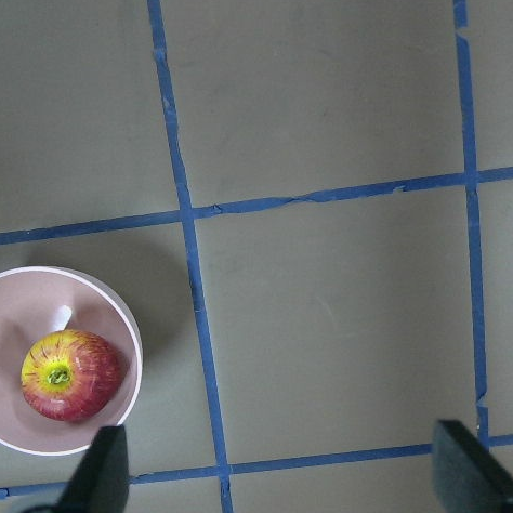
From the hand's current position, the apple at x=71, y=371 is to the left.
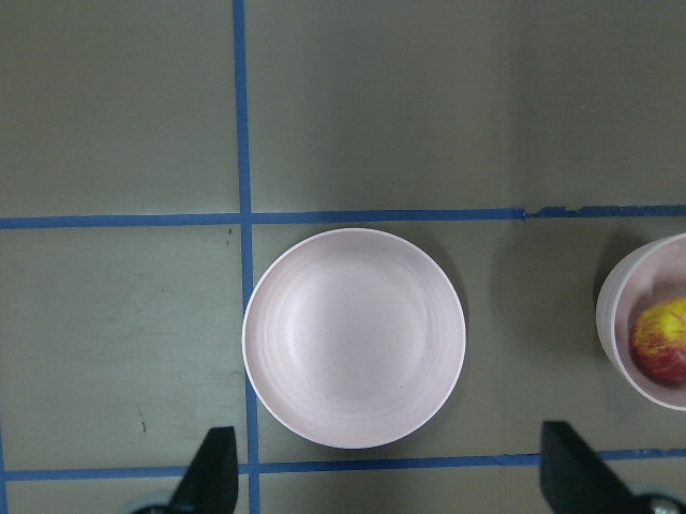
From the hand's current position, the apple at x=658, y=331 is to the right.
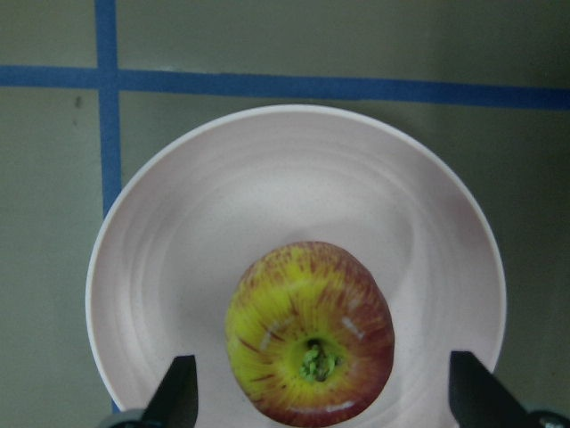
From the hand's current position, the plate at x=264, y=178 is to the left.
